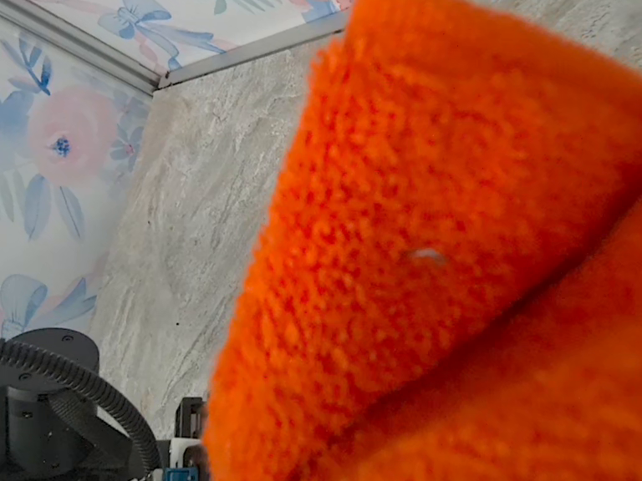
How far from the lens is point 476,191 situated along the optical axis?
0.07m

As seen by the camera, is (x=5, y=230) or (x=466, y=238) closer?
(x=466, y=238)

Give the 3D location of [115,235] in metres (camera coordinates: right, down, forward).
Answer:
(-0.293, -0.009, 0.790)

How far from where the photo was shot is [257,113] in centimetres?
62.8

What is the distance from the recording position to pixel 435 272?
66mm

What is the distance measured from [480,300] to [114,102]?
880mm

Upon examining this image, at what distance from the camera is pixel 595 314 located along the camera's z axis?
0.06m

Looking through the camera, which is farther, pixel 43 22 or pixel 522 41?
pixel 43 22

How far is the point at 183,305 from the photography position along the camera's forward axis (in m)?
0.63

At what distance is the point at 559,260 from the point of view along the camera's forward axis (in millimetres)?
66

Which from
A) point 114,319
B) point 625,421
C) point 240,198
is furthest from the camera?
point 114,319

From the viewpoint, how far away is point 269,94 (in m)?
0.62

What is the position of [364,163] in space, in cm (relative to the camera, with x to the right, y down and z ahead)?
(0.5, -0.9, 6.6)

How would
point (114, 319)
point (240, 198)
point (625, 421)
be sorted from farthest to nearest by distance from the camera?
point (114, 319) → point (240, 198) → point (625, 421)

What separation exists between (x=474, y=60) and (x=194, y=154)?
66.2 centimetres

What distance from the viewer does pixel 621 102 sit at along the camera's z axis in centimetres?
6.7

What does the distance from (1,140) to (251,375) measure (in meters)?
0.81

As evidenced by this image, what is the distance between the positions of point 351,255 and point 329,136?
0.045 ft

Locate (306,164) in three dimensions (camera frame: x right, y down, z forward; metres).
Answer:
(-0.002, -0.009, 0.069)

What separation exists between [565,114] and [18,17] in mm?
843

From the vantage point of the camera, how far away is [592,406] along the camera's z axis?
0.06 meters

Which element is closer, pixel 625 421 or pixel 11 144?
pixel 625 421
